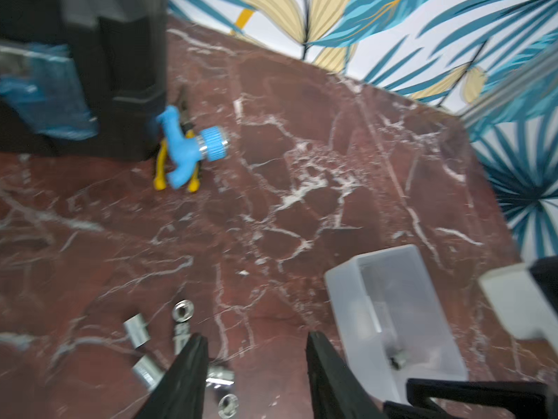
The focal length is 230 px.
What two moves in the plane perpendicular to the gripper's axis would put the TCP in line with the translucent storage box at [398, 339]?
Move the gripper 19.9 cm to the right and 21.3 cm down.
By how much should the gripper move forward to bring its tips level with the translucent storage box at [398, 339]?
Close to 15.3 cm.
